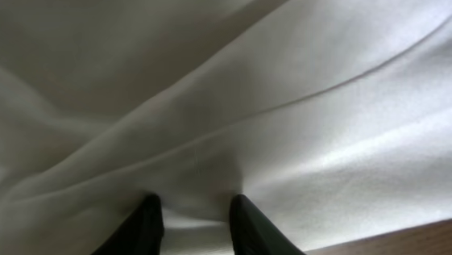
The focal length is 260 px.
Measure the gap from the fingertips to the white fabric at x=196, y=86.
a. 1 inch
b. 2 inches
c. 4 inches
b
